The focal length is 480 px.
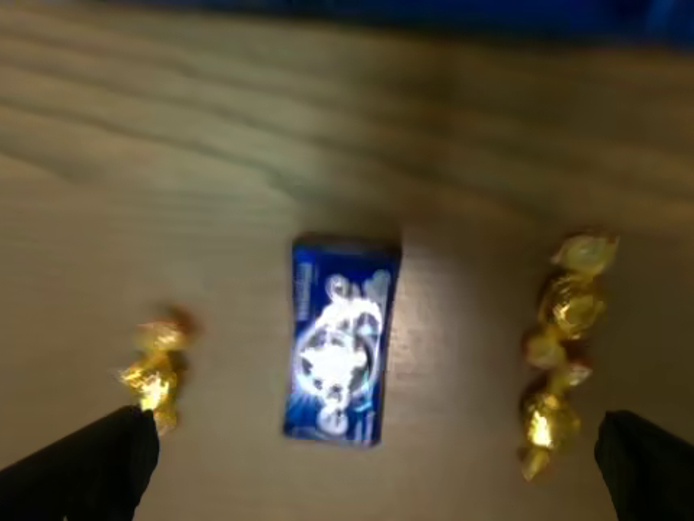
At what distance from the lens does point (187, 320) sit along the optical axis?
0.21 m

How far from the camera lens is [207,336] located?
21.1 cm

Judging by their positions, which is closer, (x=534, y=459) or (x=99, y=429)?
(x=99, y=429)

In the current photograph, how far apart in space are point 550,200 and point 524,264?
28mm

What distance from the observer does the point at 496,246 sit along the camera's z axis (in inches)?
7.54

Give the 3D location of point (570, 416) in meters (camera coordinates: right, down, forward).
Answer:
(0.095, 0.066, 0.193)

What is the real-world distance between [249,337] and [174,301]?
0.04 metres

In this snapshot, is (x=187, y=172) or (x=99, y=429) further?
(x=187, y=172)

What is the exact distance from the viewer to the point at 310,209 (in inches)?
7.70

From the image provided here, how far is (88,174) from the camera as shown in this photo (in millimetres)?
201

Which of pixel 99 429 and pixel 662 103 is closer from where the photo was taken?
pixel 99 429

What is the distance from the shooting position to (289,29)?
0.18 meters

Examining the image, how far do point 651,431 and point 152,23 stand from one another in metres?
0.21

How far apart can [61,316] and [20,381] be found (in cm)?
3.9

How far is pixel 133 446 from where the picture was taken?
9.1 cm

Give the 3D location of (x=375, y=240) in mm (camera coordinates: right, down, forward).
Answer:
(12, -8, 196)

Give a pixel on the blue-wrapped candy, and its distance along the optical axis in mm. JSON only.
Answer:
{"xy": [341, 359], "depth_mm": 174}

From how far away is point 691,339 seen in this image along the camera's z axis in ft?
0.63
